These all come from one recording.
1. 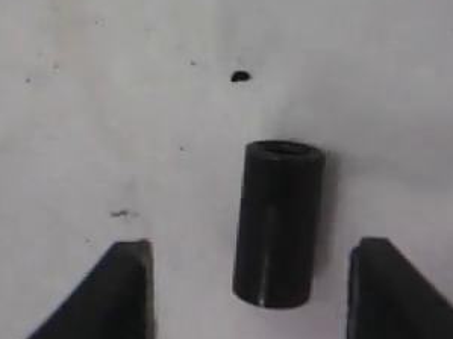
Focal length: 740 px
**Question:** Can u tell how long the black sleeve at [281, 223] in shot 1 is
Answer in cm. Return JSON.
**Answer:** {"estimate_cm": 3.7}

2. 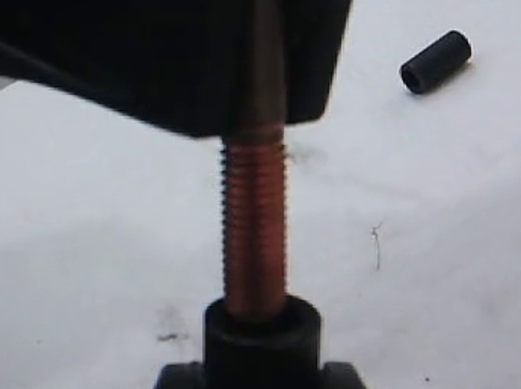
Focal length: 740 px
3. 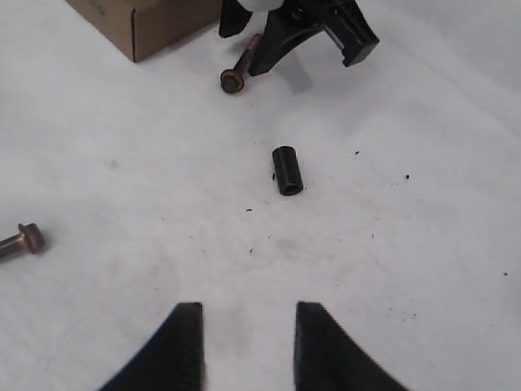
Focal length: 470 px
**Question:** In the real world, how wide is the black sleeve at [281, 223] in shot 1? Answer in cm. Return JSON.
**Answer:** {"estimate_cm": 1.8}

